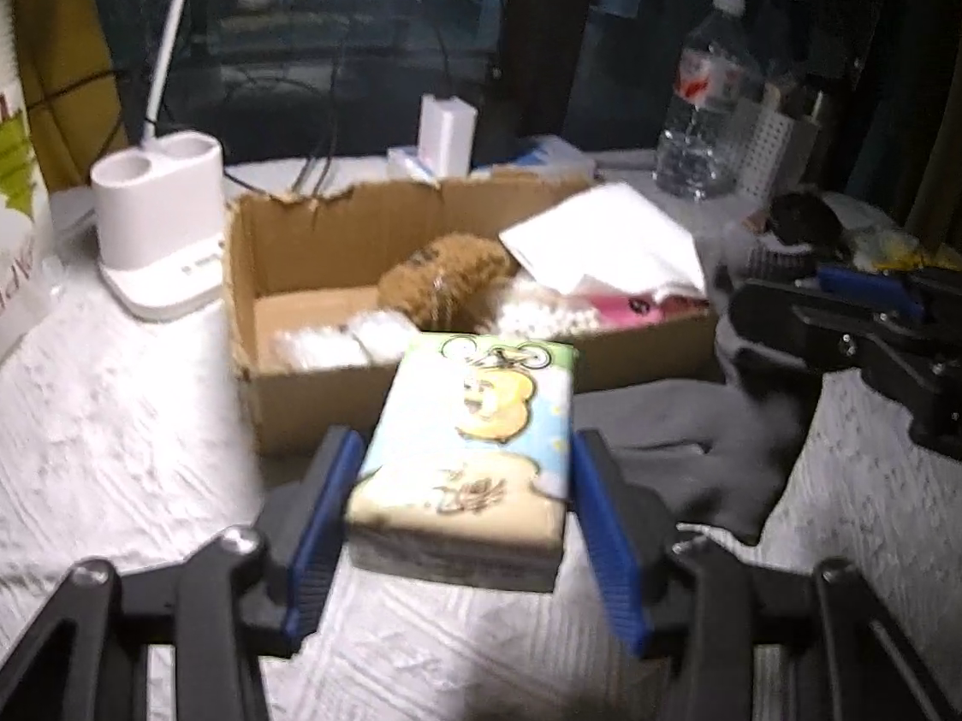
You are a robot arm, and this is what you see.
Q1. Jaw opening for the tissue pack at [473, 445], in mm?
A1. 44

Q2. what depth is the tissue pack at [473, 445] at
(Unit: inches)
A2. 4.3

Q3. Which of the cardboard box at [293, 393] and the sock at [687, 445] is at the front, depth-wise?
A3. sock

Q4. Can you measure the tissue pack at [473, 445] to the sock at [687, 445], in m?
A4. 0.065

